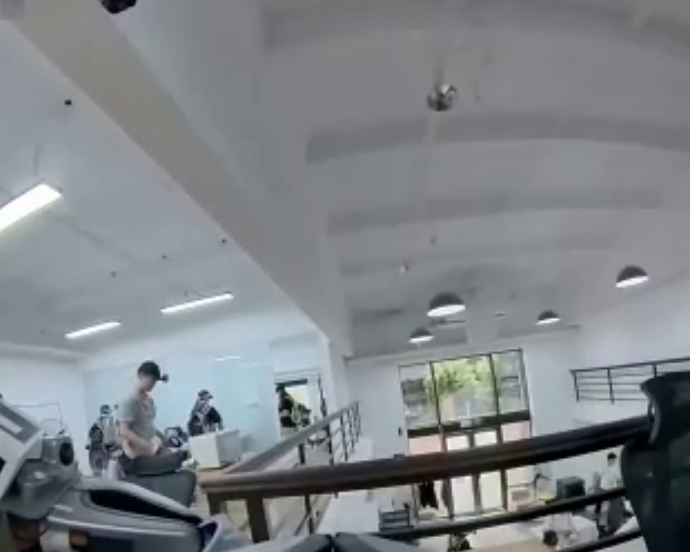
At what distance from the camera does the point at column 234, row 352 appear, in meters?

Roughly 5.691 m.

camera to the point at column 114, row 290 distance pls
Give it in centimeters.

Roughly 560.8 cm.

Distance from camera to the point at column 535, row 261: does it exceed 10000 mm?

No.

